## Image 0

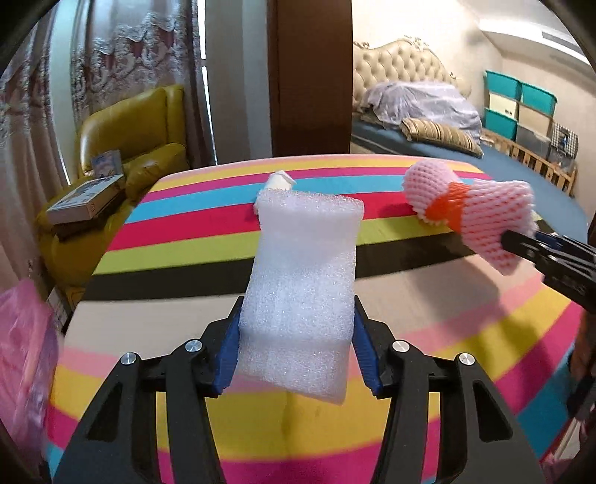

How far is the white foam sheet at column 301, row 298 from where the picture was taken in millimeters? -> The camera is 101 millimeters from the white foam sheet at column 301, row 298.
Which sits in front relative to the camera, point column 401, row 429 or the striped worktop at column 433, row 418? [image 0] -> Pretty sure it's point column 401, row 429.
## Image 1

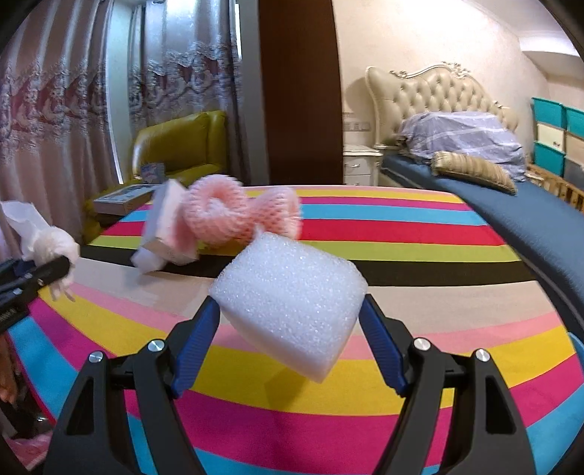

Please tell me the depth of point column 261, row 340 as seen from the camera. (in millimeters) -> It's 98 millimeters away.
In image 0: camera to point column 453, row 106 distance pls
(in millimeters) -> Around 1326 millimeters.
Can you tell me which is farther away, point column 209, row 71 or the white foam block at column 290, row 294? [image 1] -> Point column 209, row 71 is further.
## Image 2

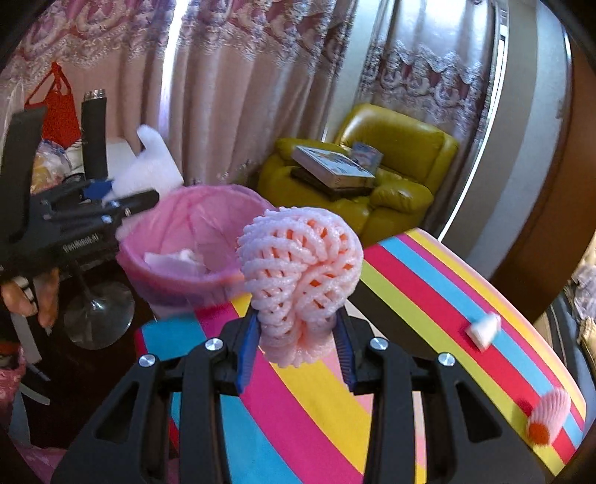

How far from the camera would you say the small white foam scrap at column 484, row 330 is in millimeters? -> 232 millimeters from the camera.
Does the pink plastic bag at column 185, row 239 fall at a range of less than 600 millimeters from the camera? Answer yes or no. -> Yes.
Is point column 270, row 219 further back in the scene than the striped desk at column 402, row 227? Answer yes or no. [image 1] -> No.
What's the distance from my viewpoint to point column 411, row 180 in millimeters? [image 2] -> Looks like 1264 millimeters.
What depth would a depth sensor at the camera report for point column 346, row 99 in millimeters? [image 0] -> Roughly 626 millimeters from the viewpoint.
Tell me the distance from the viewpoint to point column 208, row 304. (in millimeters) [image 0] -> The camera is 174 millimeters from point column 208, row 304.
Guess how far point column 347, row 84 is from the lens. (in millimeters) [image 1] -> 1536 millimeters from the camera.
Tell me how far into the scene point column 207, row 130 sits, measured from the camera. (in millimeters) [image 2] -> Depth: 927 millimeters.
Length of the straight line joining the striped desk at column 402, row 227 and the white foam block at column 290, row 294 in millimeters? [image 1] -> 262 millimeters
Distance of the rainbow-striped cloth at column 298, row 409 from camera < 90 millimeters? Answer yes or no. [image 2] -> No.
